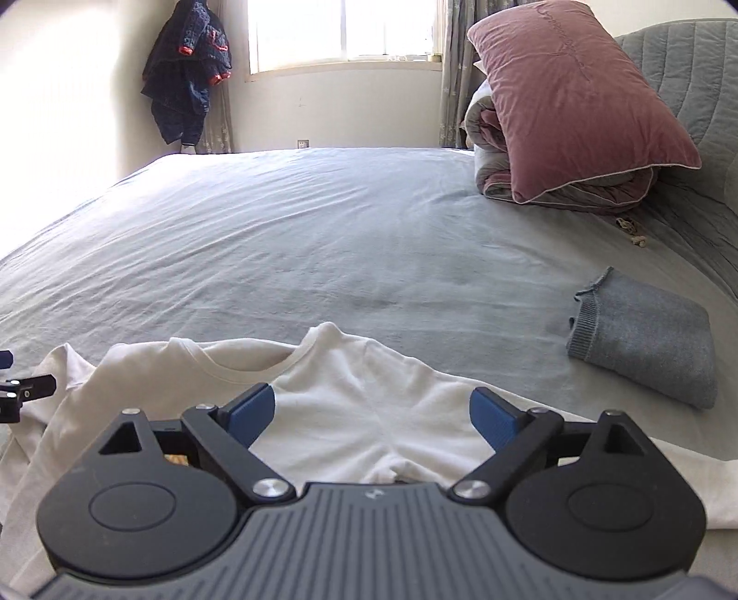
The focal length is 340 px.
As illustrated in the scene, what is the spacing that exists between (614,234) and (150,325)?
84.9 cm

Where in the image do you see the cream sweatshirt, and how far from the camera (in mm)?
(369,406), 284 mm

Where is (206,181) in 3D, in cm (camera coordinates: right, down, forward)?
(-53.7, -40.4, 96.8)

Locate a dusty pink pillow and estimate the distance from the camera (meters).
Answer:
(572,96), 0.465 meters

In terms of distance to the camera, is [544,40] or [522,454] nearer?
[522,454]

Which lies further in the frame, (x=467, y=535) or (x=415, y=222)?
(x=415, y=222)

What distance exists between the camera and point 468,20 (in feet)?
4.927

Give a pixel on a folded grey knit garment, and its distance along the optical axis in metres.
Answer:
(646, 341), 0.270 metres

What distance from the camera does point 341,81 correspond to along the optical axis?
2.006 meters

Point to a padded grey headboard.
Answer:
(692, 115)

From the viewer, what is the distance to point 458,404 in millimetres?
282

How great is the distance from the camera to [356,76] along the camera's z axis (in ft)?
6.486

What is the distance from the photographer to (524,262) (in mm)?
482

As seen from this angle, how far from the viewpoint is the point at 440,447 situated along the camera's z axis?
248 millimetres

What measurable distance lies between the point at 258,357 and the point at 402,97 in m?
2.271

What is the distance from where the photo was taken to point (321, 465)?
235 millimetres

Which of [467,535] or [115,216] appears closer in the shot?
[467,535]

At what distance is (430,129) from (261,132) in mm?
1244

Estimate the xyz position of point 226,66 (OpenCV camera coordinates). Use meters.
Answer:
(-1.025, -1.682, 1.815)

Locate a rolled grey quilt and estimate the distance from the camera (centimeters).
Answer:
(544, 184), 57.1 centimeters

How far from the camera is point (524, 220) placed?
63.6 cm

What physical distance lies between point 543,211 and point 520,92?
27.5 centimetres
